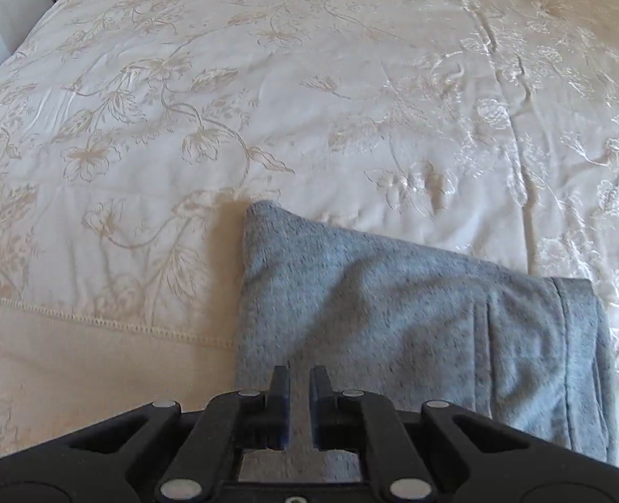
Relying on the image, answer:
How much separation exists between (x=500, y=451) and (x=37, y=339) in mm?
354

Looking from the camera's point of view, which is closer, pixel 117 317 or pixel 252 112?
pixel 117 317

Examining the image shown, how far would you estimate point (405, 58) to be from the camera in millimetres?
469

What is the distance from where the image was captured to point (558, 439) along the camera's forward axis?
215 millimetres

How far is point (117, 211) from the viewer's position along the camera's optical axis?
339mm

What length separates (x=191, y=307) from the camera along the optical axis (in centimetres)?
30.0

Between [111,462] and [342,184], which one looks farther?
[342,184]

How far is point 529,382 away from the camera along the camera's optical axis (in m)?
0.236

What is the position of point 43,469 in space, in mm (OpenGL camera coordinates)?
(-50, -40, -52)

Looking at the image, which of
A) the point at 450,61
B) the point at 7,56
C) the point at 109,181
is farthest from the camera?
the point at 7,56

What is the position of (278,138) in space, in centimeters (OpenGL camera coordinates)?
(-3.1, 11.5, -38.4)

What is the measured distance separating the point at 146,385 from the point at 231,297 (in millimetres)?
98

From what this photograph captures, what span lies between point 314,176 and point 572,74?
52.9 centimetres

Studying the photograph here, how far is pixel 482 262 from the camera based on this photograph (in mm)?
301

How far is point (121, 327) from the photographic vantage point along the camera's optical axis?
0.289 meters

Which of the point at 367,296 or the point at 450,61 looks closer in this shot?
the point at 367,296

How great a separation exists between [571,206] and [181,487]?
1.494ft

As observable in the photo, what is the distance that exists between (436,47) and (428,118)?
18.0cm

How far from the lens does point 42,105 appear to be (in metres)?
0.426

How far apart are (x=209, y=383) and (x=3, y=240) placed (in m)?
0.279

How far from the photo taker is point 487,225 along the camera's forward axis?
34.7 centimetres

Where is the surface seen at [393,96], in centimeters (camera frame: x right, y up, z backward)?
(9.8, 18.1, -42.2)

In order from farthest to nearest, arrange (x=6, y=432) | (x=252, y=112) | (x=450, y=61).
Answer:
(x=450, y=61)
(x=252, y=112)
(x=6, y=432)
